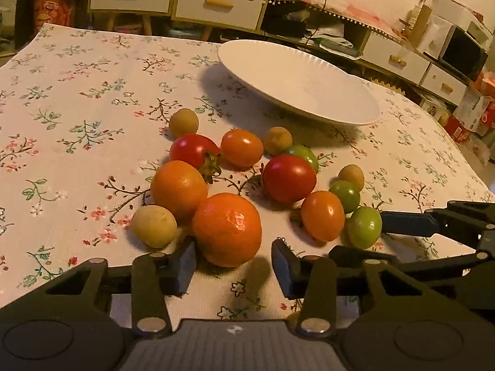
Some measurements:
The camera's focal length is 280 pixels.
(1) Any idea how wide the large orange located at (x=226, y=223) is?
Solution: ~3.5 cm
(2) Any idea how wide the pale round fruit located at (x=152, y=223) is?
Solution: ~2.7 cm
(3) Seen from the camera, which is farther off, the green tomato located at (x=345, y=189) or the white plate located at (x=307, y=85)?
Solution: the white plate
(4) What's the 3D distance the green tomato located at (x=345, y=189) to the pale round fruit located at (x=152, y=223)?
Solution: ~14.4 cm
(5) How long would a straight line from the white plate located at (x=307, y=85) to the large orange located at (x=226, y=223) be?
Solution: ~29.2 cm
